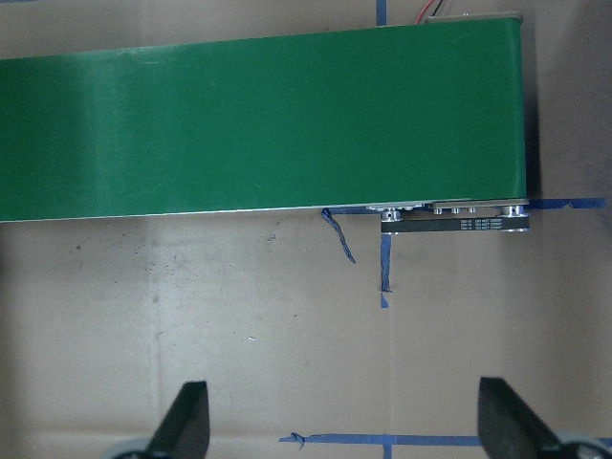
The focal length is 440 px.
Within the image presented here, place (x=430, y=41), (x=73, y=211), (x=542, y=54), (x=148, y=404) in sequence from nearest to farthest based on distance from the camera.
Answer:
(x=430, y=41), (x=73, y=211), (x=542, y=54), (x=148, y=404)

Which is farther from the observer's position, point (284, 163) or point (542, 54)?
point (542, 54)

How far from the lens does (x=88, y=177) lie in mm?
406

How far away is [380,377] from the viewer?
460 millimetres

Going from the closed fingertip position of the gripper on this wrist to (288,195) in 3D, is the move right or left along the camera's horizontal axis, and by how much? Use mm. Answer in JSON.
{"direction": "left", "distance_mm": 29}

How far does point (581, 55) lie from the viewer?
0.431 m

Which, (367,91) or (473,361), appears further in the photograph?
(473,361)

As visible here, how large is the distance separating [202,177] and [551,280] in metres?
0.353

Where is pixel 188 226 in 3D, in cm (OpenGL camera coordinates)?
(-12.7, 0.4, -47.3)

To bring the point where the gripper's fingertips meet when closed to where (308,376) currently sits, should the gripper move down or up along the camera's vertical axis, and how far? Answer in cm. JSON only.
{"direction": "down", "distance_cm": 9.6}

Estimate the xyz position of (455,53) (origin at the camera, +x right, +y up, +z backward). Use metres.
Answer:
(0.124, 0.148, -0.373)

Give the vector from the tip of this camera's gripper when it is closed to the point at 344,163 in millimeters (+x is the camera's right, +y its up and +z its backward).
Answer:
(20, 115, -224)

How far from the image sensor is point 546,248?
44.1cm

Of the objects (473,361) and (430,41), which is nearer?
(430,41)

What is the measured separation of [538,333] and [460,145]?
214mm

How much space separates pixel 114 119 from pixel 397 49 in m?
0.258

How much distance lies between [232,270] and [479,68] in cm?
30.2

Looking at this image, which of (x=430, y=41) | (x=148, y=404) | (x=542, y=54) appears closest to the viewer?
(x=430, y=41)

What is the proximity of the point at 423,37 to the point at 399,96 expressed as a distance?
0.171 feet

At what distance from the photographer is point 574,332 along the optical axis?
1.446 feet

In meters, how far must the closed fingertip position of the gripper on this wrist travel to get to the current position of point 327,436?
0.346

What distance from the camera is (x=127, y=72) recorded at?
400 mm

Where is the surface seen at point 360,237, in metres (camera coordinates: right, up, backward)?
(0.053, -0.008, -0.457)

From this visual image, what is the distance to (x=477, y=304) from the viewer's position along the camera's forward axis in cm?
44.9

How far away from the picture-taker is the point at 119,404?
1.597 ft

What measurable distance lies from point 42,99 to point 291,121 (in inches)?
9.18

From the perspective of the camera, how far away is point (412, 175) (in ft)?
1.243
